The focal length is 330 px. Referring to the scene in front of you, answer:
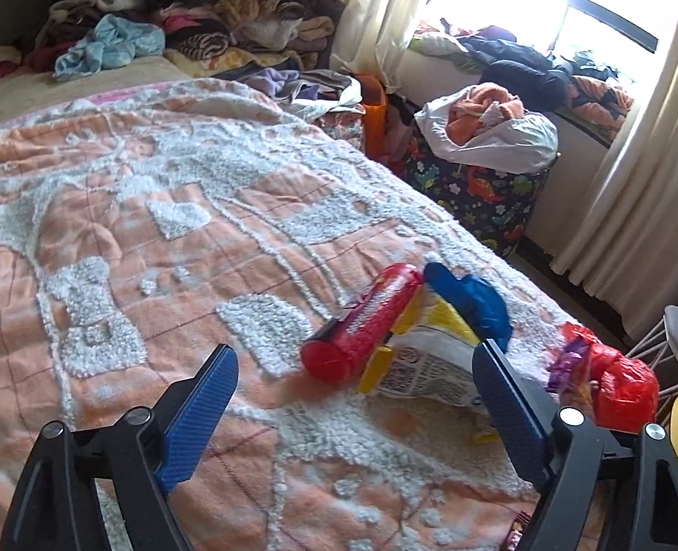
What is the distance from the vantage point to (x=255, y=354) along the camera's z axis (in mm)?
170

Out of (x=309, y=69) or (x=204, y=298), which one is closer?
(x=204, y=298)

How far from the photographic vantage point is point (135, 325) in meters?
0.159

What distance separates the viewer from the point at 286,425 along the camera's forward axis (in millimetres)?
142

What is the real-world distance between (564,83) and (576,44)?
857 mm

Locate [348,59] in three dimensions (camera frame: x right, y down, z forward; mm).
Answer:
(39, -1027, 1360)

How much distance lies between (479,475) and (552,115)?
1.391 m

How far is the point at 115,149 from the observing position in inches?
11.67

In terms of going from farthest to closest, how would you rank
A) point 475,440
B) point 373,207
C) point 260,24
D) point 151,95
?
point 260,24 > point 151,95 > point 373,207 > point 475,440

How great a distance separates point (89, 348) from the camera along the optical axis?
137 mm

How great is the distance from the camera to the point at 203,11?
3.179 feet

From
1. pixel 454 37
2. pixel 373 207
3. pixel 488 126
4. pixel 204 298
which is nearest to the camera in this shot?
pixel 204 298

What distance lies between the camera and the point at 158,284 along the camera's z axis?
0.185 m

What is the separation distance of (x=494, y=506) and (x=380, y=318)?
127mm

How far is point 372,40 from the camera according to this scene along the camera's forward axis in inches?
49.44

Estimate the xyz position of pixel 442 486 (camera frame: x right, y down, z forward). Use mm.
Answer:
(51, 108, 140)

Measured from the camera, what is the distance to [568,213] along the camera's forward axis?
1096 mm

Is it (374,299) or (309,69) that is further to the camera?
(309,69)

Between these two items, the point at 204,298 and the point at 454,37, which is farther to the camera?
the point at 454,37

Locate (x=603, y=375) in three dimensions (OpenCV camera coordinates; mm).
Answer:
(172, 68, 160)

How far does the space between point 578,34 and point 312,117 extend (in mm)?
1753

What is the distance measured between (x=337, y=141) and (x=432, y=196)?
2.438 feet

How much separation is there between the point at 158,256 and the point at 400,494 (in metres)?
0.201
